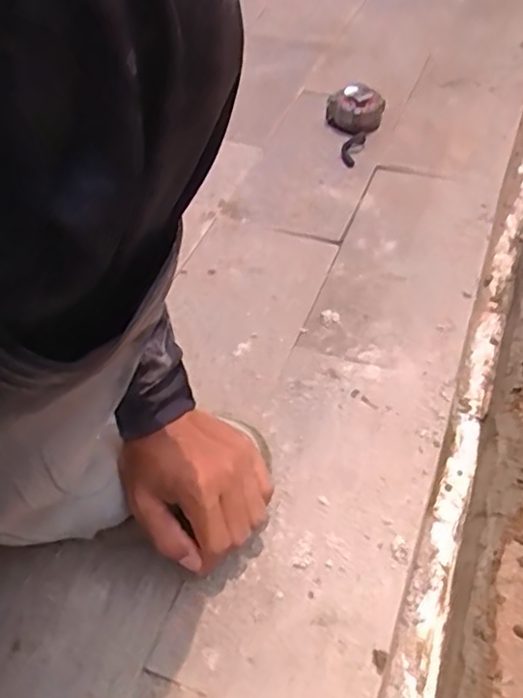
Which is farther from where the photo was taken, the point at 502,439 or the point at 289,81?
the point at 289,81

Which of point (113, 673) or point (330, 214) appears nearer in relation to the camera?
point (113, 673)

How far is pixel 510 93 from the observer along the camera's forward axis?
0.876 meters

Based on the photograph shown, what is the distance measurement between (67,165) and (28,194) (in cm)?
1.6

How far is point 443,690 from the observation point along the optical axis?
444 millimetres

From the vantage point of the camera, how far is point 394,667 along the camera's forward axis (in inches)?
18.67

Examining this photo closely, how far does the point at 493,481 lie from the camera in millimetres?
522

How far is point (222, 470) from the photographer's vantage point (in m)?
0.460

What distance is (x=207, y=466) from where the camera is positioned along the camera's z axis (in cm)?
45.7

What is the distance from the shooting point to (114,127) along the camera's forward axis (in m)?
0.208

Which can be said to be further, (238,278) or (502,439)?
(238,278)

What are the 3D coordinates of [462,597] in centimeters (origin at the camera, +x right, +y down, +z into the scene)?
(14.3, 17.6, 48.3)

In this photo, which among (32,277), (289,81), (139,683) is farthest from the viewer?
(289,81)

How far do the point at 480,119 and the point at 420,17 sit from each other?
0.952 ft

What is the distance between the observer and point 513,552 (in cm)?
48.3

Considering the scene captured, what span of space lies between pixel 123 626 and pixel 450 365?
0.338 metres

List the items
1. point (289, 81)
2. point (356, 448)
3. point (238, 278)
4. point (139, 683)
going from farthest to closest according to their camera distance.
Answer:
point (289, 81) > point (238, 278) > point (356, 448) > point (139, 683)

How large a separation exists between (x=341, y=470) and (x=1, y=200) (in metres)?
0.388

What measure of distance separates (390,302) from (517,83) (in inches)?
18.02

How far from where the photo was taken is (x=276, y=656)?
0.458m

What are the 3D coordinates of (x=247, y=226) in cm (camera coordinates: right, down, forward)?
(-1.5, -13.9, 76.0)

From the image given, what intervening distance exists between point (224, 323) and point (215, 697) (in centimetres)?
32.3

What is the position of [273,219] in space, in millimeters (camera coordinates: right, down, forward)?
(14, -152, 786)
